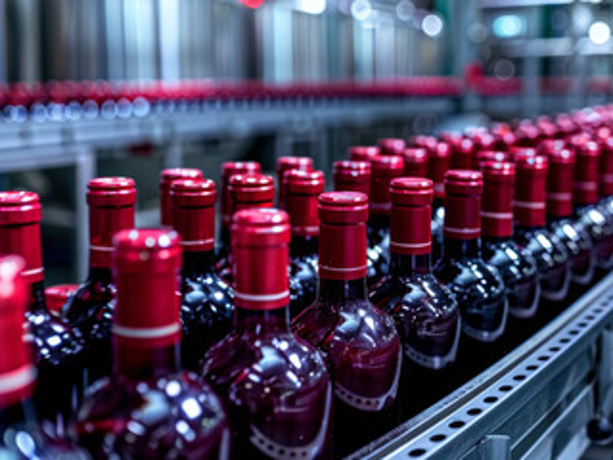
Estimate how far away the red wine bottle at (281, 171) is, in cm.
100.6
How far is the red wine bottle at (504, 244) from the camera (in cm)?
101.4
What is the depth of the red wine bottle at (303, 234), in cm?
83.4
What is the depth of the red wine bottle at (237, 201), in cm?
74.1
